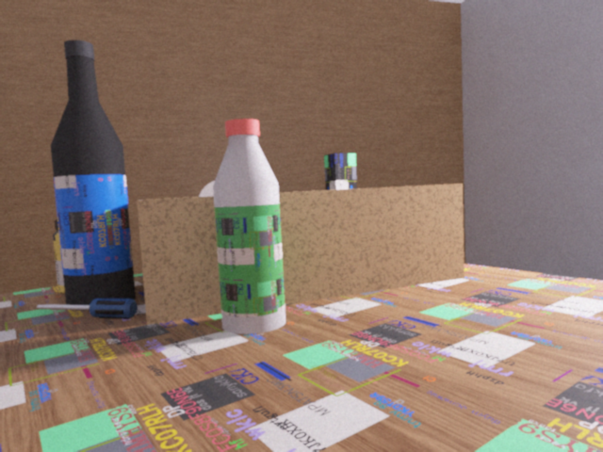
additional distance the screwdriver located at [102, 308] beyond point [184, 340] (centimetres) = 7
more remote of point [60, 421] and the bottle located at [90, 190] = bottle located at [90, 190]
3D distance between the bottle located at [90, 190] and the screwdriver located at [102, 308] (centimetres) = 13
which farther point [355, 260] or point [548, 304] = point [355, 260]
point [438, 190] depth value (centimetres) = 52
farthest of point [224, 263] and point [365, 284] = point [365, 284]
